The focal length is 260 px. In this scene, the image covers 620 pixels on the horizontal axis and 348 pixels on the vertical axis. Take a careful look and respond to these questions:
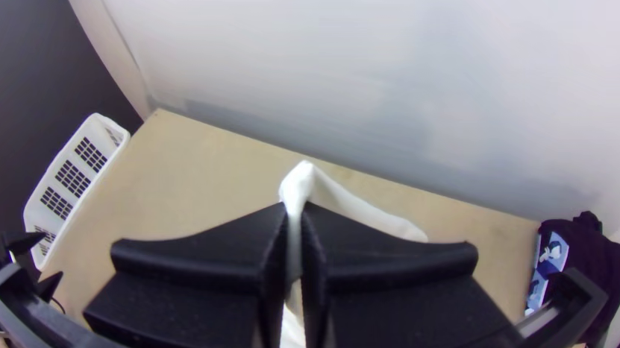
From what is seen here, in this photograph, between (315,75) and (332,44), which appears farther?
(315,75)

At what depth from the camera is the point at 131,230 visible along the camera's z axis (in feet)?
1.453

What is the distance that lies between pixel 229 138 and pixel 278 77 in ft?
0.568

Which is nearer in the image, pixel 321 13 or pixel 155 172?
pixel 321 13

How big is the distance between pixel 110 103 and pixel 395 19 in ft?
5.473

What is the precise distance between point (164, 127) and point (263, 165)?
1.122 feet

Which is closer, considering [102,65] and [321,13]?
[321,13]

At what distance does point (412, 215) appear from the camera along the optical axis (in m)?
0.387

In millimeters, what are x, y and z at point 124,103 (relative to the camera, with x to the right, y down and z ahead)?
(-1216, -425, 1308)

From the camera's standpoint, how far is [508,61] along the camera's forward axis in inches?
10.42

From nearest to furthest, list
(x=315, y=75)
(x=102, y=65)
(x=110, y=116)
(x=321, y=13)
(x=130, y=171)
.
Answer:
(x=321, y=13)
(x=315, y=75)
(x=130, y=171)
(x=102, y=65)
(x=110, y=116)

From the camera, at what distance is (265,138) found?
76.9cm

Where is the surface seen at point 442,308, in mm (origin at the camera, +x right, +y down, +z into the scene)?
(23, 24, 36)

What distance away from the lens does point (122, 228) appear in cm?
44.8

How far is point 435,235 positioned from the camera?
1.192 ft

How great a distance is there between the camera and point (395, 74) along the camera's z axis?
0.393 meters

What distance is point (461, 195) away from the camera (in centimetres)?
55.5

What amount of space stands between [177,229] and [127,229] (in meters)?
0.144

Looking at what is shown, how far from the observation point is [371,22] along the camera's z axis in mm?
334

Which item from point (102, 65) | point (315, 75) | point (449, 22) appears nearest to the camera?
point (449, 22)

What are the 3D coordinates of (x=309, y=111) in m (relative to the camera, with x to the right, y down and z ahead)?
(-0.001, -0.143, 0.576)

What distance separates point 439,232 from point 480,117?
0.688ft

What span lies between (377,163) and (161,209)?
19.74 inches
